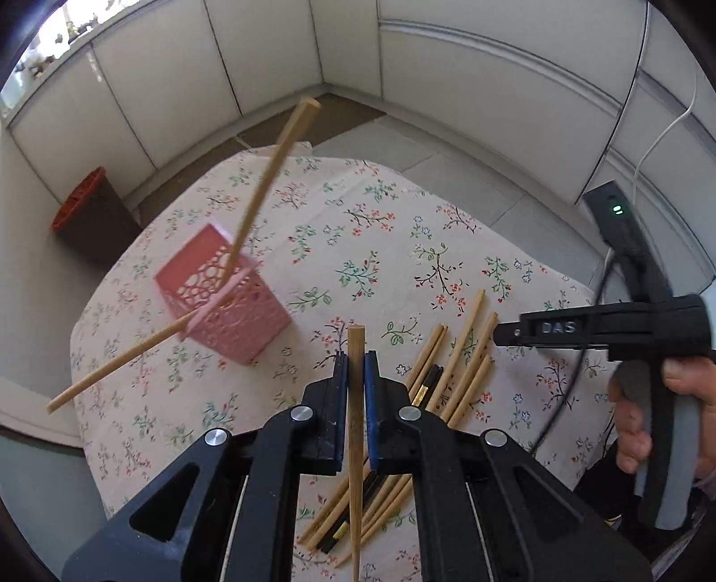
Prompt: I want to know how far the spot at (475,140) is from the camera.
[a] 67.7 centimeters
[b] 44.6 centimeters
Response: a

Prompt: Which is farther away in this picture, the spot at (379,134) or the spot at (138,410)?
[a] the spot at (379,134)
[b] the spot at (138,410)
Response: a

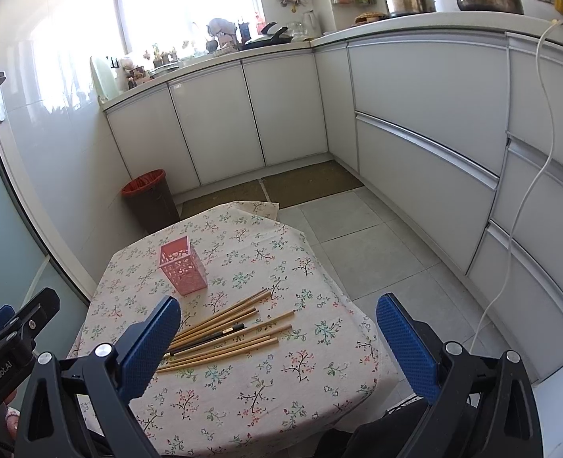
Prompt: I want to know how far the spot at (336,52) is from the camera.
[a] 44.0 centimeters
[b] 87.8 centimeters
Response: b

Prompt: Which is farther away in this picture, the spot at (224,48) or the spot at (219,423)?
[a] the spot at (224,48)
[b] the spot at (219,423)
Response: a

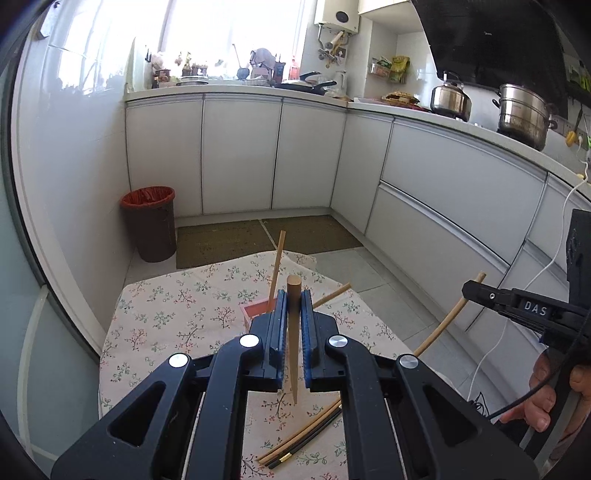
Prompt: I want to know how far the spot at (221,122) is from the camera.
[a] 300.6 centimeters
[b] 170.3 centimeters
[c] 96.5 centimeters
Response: c

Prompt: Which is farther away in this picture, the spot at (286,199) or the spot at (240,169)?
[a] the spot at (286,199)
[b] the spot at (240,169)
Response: a

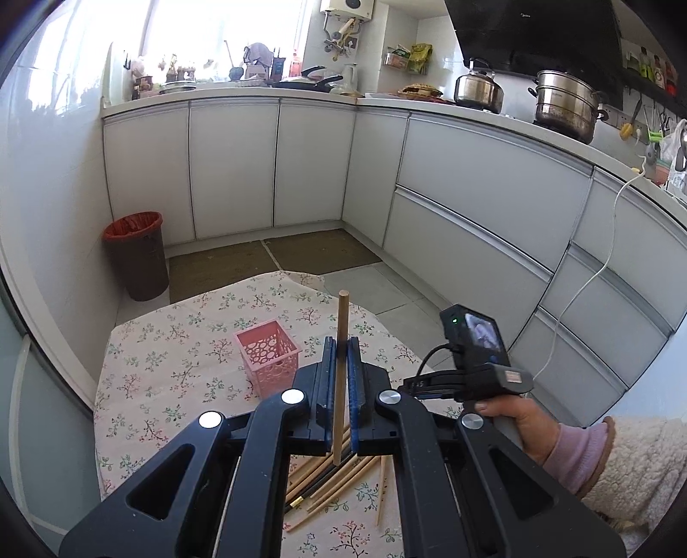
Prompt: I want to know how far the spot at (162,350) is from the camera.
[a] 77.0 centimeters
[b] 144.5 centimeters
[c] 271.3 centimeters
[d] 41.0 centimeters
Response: d

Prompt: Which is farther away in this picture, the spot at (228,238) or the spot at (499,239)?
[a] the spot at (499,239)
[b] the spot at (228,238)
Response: b

